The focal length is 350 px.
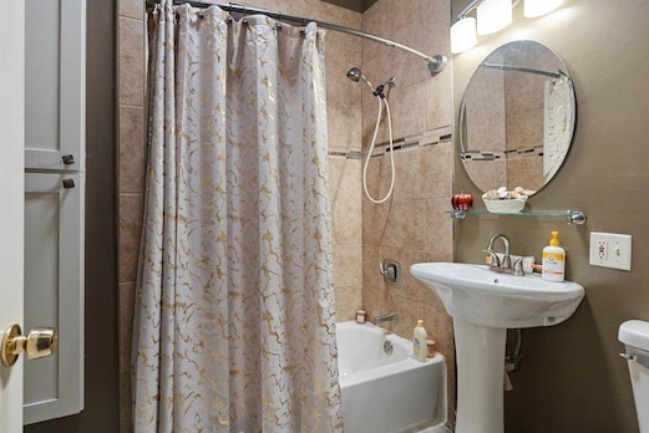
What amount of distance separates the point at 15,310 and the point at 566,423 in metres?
1.79

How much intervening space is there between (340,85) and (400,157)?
26.3 inches

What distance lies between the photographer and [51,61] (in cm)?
93

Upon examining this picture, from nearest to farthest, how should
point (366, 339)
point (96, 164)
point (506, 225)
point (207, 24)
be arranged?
point (96, 164)
point (207, 24)
point (506, 225)
point (366, 339)

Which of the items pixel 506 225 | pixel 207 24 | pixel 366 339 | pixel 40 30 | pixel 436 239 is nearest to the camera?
pixel 40 30

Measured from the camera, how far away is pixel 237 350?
1325mm

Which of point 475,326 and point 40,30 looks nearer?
point 40,30

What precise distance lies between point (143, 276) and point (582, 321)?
158 centimetres

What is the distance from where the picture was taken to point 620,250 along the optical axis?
1.22 m

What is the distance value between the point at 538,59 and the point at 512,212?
0.63 m

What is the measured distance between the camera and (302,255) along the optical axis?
4.66 feet

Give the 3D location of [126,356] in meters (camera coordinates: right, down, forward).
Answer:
(-0.68, 0.48, 1.15)

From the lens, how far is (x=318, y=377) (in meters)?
1.41

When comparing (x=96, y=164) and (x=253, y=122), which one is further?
(x=253, y=122)

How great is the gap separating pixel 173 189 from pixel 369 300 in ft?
5.24

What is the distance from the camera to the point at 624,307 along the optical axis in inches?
47.8

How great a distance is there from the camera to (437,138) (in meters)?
1.87

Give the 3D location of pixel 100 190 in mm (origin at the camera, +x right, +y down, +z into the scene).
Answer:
(-731, -83, 1088)

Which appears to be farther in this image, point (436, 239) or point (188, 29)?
point (436, 239)

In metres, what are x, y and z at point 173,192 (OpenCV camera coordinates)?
(-0.53, -0.09, 1.18)

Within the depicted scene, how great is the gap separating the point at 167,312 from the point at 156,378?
8.5 inches

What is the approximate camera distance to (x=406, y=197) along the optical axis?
2057mm

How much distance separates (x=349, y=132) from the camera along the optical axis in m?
2.38
